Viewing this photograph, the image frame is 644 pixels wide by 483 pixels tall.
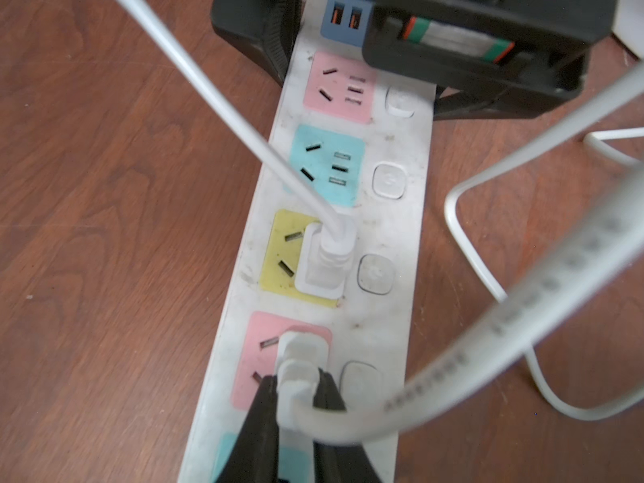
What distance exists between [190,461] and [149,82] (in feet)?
0.598

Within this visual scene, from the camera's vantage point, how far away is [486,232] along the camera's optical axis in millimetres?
164

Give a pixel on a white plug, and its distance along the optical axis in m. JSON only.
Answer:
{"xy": [304, 347], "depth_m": 0.099}

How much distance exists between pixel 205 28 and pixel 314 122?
0.113 m

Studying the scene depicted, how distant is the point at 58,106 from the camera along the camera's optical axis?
142 mm

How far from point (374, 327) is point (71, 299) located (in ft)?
0.468

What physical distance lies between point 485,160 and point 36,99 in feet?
0.875

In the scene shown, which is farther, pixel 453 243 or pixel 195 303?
pixel 453 243

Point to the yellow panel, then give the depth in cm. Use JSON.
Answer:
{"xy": [270, 284], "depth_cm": 10.9}

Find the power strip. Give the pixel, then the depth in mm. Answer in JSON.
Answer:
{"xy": [389, 226], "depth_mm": 121}

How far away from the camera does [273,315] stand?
0.107 m

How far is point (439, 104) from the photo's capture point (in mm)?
138

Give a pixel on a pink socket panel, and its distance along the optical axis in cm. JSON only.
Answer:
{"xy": [249, 360], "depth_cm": 10.3}

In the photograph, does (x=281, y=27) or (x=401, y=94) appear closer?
(x=281, y=27)

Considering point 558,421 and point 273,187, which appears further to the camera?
point 558,421

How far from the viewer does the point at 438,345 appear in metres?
0.145

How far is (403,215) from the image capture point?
0.403 feet

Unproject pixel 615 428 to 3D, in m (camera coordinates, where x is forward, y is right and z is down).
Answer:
(0.150, 0.149, 0.089)

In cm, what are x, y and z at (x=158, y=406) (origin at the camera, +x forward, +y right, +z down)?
(11.9, -7.5, 7.1)

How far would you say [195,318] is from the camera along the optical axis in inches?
5.10

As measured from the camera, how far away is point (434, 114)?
138 mm
